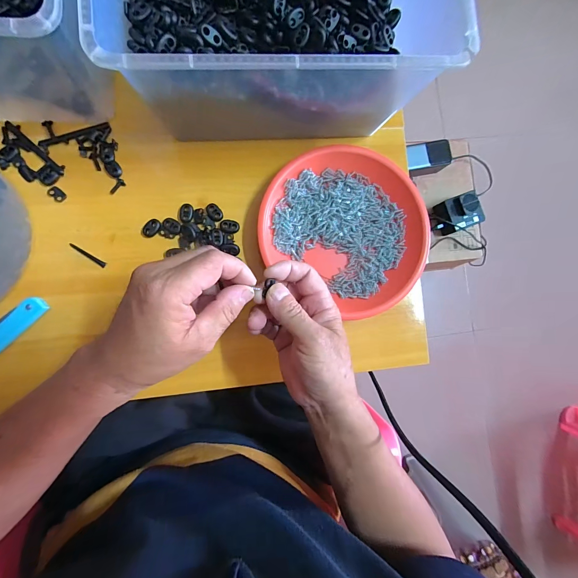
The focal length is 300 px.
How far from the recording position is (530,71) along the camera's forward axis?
1460 mm

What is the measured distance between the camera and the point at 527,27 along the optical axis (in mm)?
1396

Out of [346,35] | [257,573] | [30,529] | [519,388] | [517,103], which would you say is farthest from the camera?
[517,103]

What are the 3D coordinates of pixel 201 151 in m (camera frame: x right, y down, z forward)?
(-0.105, -0.166, 0.366)

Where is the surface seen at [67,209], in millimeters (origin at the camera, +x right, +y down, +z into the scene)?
(-245, -88, 335)

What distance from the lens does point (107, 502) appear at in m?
0.318

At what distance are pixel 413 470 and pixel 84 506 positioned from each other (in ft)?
2.647

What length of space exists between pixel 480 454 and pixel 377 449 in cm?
88.8

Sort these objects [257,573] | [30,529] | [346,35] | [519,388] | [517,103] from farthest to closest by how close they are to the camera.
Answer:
[517,103] > [519,388] > [30,529] > [346,35] > [257,573]

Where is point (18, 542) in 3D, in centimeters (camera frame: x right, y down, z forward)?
(-31.1, 29.1, 34.8)

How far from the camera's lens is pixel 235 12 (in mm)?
315

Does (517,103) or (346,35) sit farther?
(517,103)

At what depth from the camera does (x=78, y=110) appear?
34.0cm

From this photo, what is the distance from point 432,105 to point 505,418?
3.265 ft

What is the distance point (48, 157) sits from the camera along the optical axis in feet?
1.088

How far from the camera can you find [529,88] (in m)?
1.503

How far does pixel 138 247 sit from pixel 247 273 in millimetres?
170

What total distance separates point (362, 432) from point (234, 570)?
13.7 cm

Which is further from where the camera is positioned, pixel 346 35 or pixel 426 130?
pixel 426 130

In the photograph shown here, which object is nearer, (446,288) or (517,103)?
(446,288)

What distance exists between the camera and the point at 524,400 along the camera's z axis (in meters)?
0.934

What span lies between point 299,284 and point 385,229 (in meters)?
0.153

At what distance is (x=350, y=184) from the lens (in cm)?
35.9
